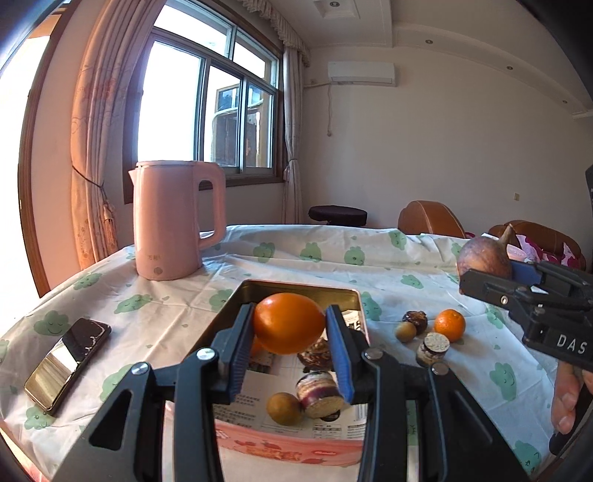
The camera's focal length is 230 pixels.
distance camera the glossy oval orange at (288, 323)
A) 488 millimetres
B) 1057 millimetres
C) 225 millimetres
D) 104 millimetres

D

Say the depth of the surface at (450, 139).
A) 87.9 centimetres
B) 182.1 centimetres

B

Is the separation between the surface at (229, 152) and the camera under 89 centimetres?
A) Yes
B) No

B

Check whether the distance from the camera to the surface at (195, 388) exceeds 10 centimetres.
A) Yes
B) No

B

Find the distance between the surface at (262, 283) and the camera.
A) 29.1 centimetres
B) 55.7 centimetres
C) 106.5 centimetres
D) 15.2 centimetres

A

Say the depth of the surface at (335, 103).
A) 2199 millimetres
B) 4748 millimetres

A

